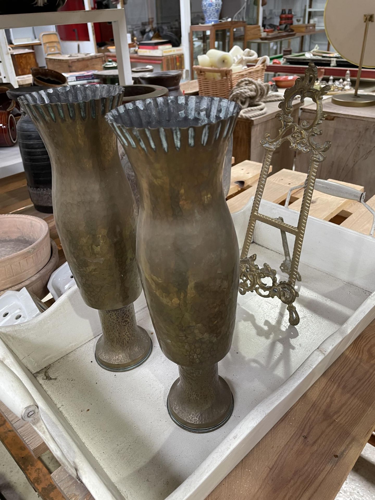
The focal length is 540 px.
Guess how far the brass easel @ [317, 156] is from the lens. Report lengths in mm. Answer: 675 mm.
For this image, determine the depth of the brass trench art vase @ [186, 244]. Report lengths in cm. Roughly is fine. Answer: 51 cm.
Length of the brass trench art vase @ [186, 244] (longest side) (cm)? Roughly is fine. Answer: 33 cm.
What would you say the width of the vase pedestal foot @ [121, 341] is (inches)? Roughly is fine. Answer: 3 in.
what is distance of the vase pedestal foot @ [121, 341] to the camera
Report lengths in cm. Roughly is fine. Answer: 67 cm.
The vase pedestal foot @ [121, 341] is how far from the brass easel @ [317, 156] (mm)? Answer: 338 mm.
